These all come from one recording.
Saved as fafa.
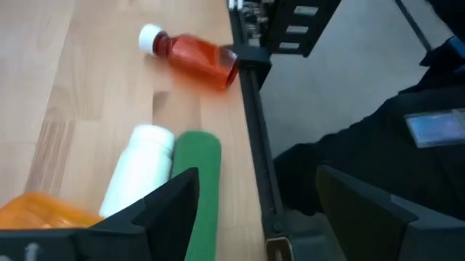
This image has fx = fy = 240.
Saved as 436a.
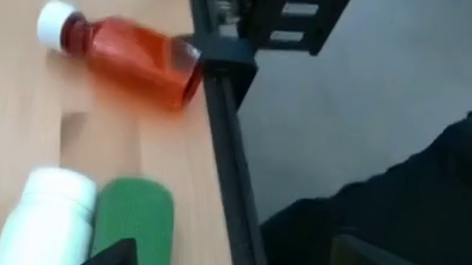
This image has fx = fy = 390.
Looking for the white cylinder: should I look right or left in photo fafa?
Left
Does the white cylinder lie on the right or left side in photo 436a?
Left
